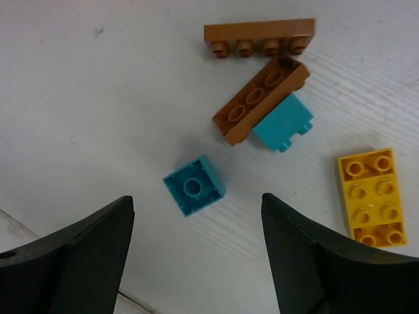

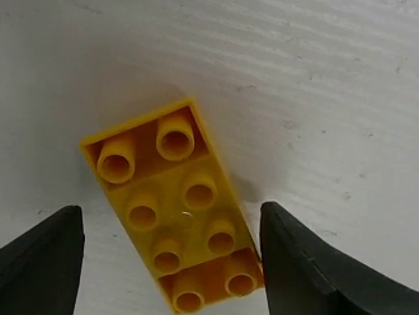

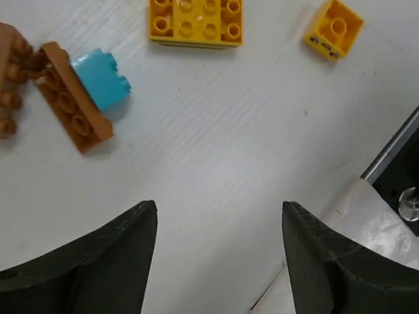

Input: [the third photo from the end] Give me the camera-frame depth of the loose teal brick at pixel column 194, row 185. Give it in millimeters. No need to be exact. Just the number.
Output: 195
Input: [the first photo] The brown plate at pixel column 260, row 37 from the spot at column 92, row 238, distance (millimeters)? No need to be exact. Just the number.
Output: 137
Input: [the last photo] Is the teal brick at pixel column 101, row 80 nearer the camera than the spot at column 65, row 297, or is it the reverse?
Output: spot at column 65, row 297
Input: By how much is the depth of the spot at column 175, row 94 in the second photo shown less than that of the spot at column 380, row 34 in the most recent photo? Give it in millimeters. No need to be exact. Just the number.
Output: 150
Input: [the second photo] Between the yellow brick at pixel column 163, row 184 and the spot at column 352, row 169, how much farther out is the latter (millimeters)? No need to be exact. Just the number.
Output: 24
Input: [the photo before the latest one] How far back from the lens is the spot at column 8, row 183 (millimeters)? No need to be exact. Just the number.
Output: 148
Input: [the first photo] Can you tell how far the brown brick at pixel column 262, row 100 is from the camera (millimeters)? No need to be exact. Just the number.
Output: 177
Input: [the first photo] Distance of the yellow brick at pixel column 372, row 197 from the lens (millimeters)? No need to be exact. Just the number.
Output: 174
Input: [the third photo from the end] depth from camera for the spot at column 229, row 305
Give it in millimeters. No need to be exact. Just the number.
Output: 222
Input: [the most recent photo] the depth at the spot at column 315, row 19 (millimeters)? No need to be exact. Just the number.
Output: 265
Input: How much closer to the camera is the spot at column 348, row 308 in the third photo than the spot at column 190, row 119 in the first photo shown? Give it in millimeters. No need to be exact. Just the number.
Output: 146
